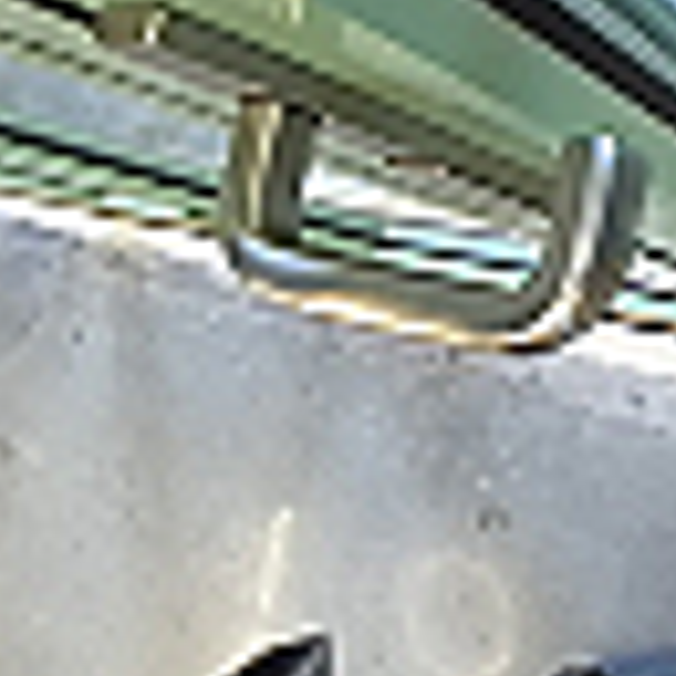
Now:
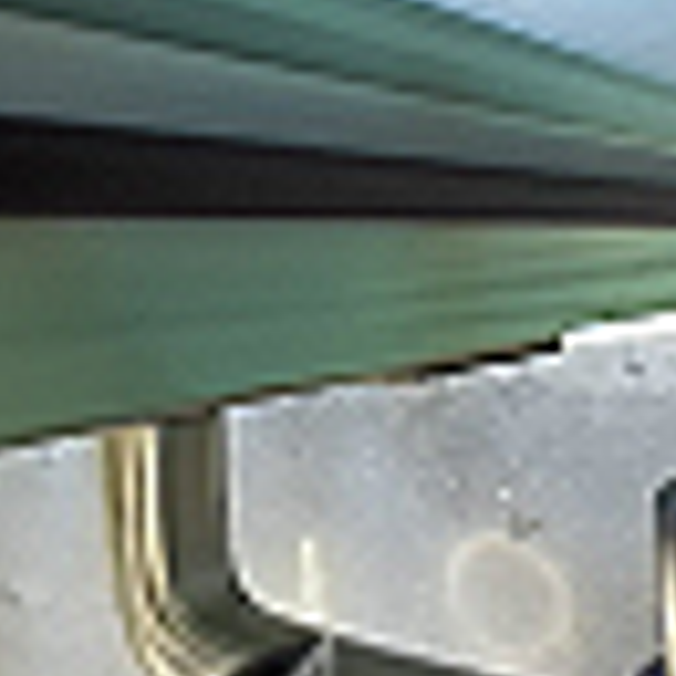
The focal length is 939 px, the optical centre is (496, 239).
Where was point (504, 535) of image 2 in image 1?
[472, 520]
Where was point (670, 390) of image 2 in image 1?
[664, 427]
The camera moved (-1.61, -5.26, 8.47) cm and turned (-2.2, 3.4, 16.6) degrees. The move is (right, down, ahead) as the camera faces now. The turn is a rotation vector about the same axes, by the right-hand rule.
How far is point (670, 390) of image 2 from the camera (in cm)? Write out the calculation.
Same point in image 1: (664, 427)
Lens distortion: small
Without the rotation = (664, 427) rotated by (2.2, -3.4, -16.6) degrees = (648, 342)
Shift in y = 342 - 390 = -48 px
Pixels from centre = 342 - 239 = 103 px
Depth = (focal length * move down - pixels from centre * move ahead) / shift = (939 * (-5.26) - 103 * 8.47) / (-48) = (-4939.14 - 872.41) / (-48) = -5811.55 / (-48) = 121.1 cm
